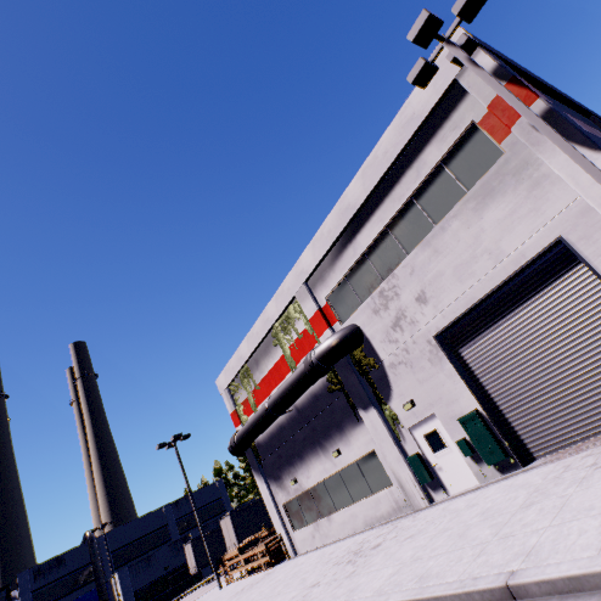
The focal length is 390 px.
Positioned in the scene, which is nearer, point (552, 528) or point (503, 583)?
point (503, 583)

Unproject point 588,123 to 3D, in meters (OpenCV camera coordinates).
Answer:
(11.89, -7.32, 15.24)

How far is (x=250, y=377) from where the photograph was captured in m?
23.4

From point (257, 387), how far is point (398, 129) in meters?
15.8

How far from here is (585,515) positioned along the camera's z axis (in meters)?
6.05

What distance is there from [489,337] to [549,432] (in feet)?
9.87

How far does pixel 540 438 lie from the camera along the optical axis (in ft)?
36.8

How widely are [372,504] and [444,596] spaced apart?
36.1ft

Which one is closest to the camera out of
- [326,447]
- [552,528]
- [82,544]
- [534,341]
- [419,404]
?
[552,528]

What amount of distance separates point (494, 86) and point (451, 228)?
4326mm

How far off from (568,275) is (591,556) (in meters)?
7.35

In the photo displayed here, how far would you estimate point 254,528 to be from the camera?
33.4 metres

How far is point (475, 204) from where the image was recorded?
11410mm

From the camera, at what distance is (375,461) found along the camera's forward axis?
1637 cm

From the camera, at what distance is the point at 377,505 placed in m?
16.4

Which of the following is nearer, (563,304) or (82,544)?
(563,304)

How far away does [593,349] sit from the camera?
32.4 feet

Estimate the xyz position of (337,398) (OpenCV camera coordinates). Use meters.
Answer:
(1.68, 4.32, 17.52)

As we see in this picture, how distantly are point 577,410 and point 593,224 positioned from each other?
196 inches

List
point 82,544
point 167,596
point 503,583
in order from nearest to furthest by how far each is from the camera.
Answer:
point 503,583 < point 167,596 < point 82,544

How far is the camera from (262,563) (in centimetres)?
2214

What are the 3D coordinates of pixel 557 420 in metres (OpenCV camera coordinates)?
(7.20, 3.33, 10.79)

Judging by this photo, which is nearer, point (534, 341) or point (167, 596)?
point (534, 341)
